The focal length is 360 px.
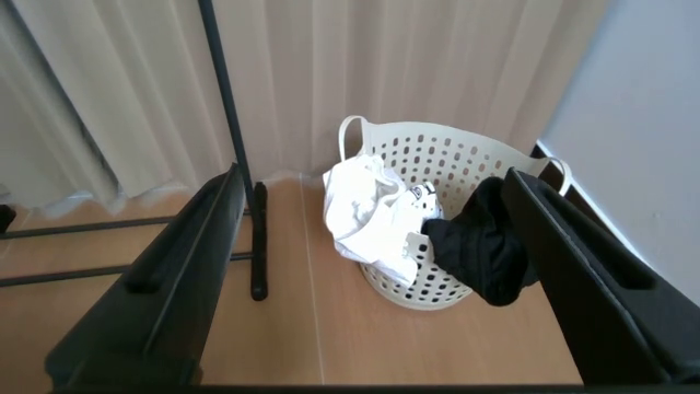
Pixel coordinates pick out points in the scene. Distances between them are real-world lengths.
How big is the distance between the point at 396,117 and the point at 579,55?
1.780 feet

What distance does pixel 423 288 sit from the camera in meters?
0.786

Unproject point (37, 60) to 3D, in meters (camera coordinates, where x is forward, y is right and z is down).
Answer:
(0.786, -0.693, -0.307)

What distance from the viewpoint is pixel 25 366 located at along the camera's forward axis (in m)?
0.775

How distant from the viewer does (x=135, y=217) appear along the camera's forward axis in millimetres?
1088

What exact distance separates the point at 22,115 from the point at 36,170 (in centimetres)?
16.8

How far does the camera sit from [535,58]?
1024 mm

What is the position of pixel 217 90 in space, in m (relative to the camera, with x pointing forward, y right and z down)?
(0.952, -0.350, -0.289)

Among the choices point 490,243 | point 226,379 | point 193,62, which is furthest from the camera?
point 193,62

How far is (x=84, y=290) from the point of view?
2.974ft

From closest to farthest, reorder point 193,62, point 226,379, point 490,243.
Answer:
point 490,243 → point 226,379 → point 193,62

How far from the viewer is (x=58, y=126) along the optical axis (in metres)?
0.888

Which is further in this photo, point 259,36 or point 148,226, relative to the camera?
point 148,226

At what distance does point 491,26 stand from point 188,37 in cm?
77.6

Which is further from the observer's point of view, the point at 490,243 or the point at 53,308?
the point at 53,308

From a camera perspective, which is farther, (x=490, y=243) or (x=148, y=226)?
(x=148, y=226)

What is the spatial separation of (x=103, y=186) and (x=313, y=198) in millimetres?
626

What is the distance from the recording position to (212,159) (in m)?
1.122

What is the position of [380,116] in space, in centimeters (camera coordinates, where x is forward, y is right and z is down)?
(106.2, 9.7, -24.3)

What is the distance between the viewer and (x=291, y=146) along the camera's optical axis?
3.707 ft

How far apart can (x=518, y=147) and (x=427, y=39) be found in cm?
55.8

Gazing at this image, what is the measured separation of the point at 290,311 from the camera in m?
0.886

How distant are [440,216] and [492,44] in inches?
20.76
